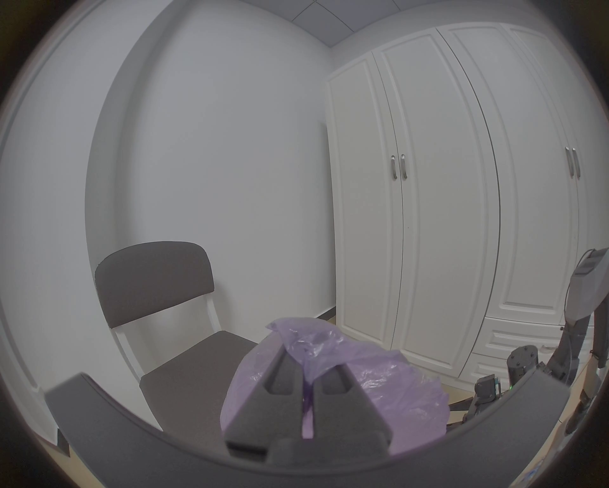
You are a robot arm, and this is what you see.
Next, the distance between the spot at pixel (171, 283) and the spot at pixel (302, 156).
a) 25.8 in b) 40.6 in
b) 40.6 in
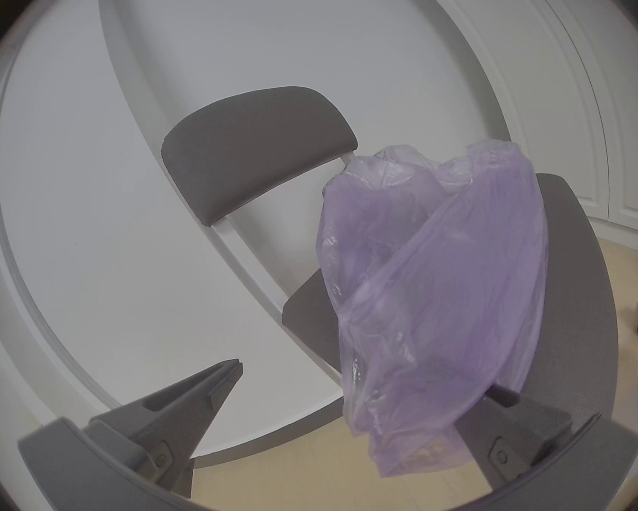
Next, the distance between the spot at pixel (373, 91) and the spot at pixel (177, 203).
a) 28.1 in b) 16.7 in
a) 28.1 in
